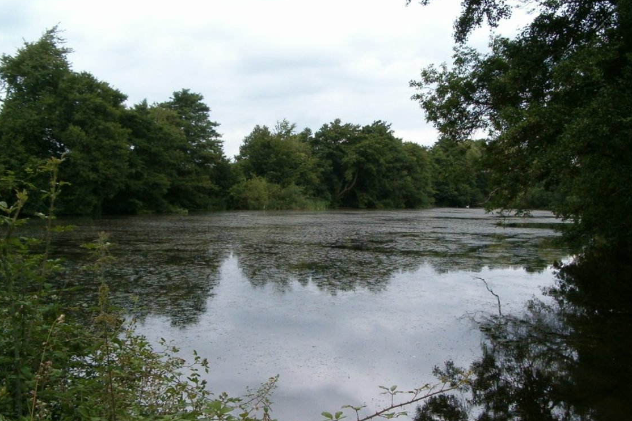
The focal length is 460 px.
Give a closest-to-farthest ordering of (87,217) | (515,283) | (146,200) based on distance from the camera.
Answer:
(515,283)
(87,217)
(146,200)

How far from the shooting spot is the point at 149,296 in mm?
6004

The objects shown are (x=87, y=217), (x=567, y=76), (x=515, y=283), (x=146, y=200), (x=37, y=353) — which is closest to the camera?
(x=37, y=353)

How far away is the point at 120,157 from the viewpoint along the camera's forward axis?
25.0 m

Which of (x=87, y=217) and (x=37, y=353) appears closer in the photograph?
(x=37, y=353)

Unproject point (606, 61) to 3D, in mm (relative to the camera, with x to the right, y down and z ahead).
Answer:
(3427, -1759, 5544)

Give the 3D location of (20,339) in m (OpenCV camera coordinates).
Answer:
(-1.35, 0.59, 2.09)

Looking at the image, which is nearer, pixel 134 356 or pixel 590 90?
pixel 134 356

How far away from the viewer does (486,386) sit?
362 cm

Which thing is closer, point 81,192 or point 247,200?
point 81,192

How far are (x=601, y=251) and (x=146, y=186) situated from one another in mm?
25632

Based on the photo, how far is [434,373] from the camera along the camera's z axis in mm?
3800

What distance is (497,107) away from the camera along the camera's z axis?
24.8ft

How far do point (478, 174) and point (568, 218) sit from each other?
10.8 ft

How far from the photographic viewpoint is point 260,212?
112 feet

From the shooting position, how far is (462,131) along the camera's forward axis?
8.27 m

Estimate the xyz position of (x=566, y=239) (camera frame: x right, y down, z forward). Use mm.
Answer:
(5288, 612, 9883)

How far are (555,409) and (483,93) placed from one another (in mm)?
5768

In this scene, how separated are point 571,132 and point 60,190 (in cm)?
484

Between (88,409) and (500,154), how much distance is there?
6.87 metres

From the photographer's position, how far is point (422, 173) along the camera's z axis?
57874 millimetres

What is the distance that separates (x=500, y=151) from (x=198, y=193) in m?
30.4

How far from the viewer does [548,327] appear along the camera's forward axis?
5.19m
